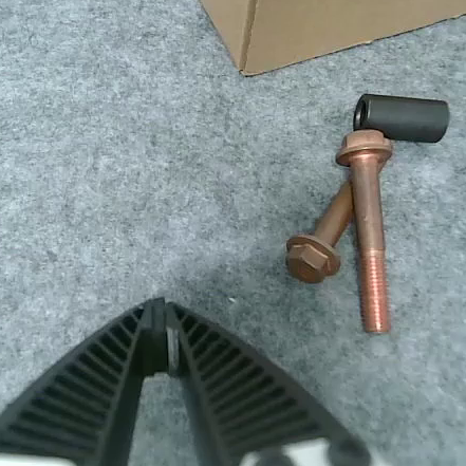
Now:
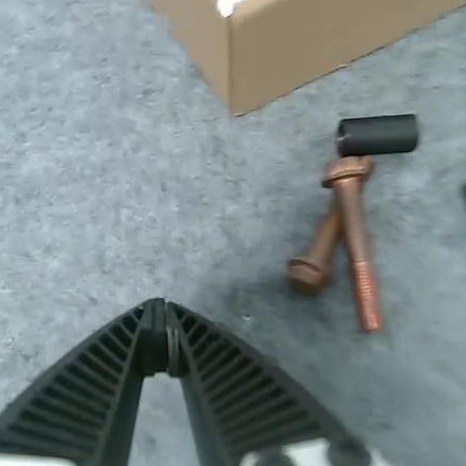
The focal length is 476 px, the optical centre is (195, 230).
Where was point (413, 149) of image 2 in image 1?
[438, 140]
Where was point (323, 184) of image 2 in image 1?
[336, 161]
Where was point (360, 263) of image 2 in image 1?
[372, 252]
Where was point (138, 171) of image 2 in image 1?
[126, 118]
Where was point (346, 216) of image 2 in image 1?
[360, 197]
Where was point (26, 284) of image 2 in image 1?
out of view
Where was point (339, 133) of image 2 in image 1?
[359, 110]
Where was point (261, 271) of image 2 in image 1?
[255, 248]
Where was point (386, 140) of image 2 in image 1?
[411, 122]
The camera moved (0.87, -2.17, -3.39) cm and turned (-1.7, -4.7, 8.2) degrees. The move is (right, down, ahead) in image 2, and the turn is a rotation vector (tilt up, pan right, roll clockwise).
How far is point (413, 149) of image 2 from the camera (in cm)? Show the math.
Match in image 1: (438, 140)
Lens distortion: small
Without the rotation = (438, 140) rotated by (1.7, 4.7, -8.2) degrees = (474, 82)
Shift in y = 82 - 149 = -67 px
Pixels from centre = 82 - 230 = -148 px
Depth = (focal length · move down - pixels from centre · move ahead) / shift = (476 · (-2.17) - (-148) · (-3.39)) / (-67) = (-1032.92 - 501.72) / (-67) = -1534.64 / (-67) = 22.9 cm
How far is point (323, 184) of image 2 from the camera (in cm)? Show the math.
Match in image 1: (336, 161)
Lens distortion: small
Without the rotation = (336, 161) rotated by (1.7, 4.7, -8.2) degrees = (368, 122)
Shift in y = 122 - 184 = -62 px
Pixels from centre = 122 - 230 = -108 px
Depth = (focal length · move down - pixels from centre · move ahead) / shift = (476 · (-2.17) - (-108) · (-3.39)) / (-62) = (-1032.92 - 366.12) / (-62) = -1399.04 / (-62) = 22.6 cm
